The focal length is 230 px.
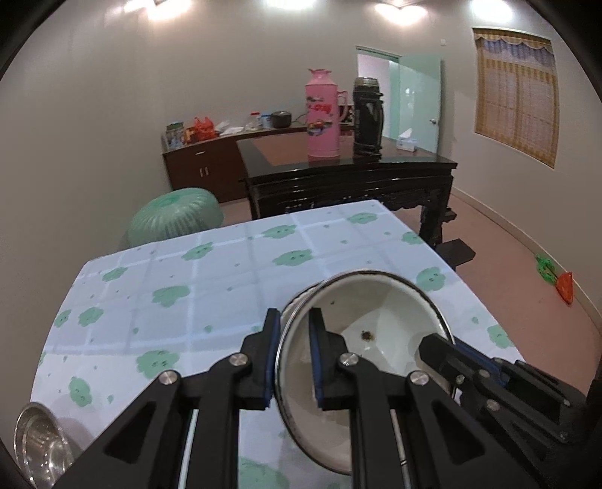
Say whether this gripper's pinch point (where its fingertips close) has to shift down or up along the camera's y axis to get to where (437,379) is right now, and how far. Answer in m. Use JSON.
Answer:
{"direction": "down", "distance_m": 0.037}

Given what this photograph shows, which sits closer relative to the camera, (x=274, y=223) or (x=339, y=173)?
(x=274, y=223)

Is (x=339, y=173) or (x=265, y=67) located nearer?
(x=339, y=173)

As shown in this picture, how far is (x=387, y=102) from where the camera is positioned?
2.720 metres

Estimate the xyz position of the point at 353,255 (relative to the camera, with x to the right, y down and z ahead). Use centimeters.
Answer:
(9.9, -0.2, 37.3)

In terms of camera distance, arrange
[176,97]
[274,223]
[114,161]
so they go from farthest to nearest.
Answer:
[176,97], [114,161], [274,223]

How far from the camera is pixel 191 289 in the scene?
1.109 ft

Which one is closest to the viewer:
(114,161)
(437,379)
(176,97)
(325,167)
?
(437,379)

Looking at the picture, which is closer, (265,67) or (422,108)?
(265,67)

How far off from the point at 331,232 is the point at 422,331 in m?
0.329

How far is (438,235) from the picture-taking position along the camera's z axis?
1084mm

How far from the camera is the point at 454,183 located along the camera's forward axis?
94.42 inches

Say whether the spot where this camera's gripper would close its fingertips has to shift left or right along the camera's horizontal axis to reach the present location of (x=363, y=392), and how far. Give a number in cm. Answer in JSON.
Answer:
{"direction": "right", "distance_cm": 2.2}

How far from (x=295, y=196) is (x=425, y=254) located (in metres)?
0.486

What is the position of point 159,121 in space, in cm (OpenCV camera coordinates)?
(-146.4, -148.3, 186.7)

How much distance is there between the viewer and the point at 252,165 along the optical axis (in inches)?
30.91

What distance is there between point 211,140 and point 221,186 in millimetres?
546

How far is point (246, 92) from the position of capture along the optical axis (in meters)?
2.156

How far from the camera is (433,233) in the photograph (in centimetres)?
107.0

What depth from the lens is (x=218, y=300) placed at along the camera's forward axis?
31.8 cm

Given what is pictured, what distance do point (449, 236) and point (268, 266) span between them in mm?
1998

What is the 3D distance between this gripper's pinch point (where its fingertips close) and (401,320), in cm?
6.8

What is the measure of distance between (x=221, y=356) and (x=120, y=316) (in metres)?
0.205

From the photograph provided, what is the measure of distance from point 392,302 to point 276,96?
9.584ft

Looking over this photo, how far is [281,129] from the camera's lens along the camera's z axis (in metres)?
2.307

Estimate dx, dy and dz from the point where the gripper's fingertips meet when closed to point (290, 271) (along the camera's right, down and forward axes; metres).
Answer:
(-0.005, -0.012, 0.226)

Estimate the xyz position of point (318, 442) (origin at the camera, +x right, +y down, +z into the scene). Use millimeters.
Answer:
(12, 89, 84)
